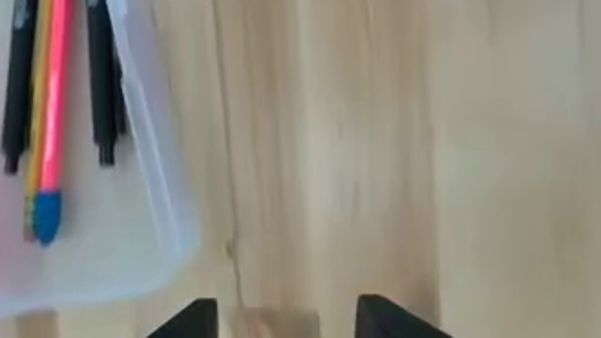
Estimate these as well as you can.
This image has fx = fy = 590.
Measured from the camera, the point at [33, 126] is 249 millimetres away.
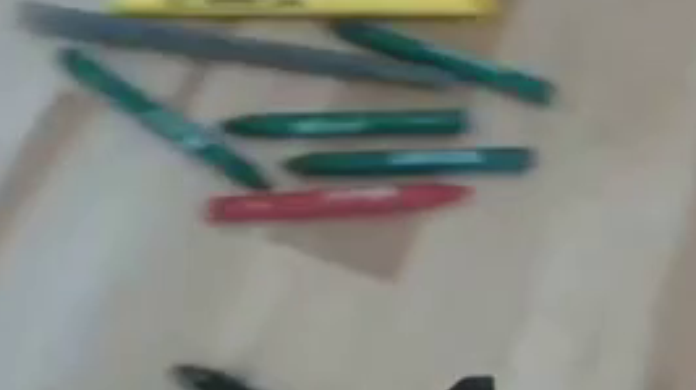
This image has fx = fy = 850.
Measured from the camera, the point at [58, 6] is 336 millimetres away.
